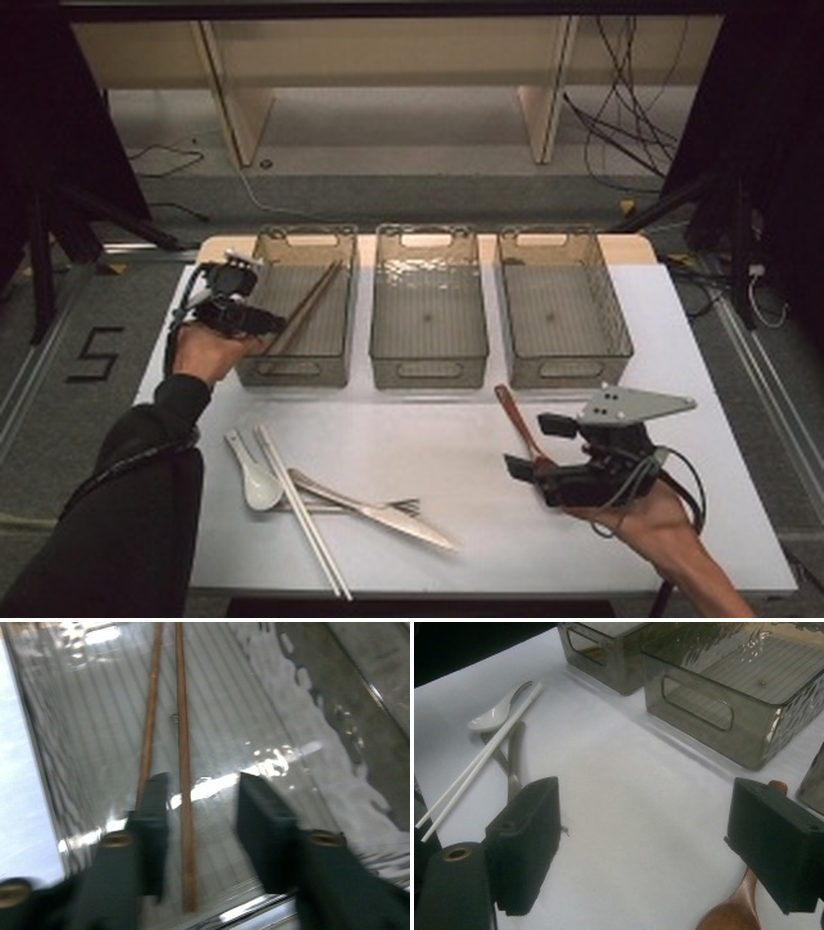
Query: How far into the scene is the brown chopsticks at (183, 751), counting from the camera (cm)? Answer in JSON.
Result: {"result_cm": 19.4}
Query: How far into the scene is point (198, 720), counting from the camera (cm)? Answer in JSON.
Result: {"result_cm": 20.3}
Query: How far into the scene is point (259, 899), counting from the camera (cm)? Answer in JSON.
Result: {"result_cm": 17.0}
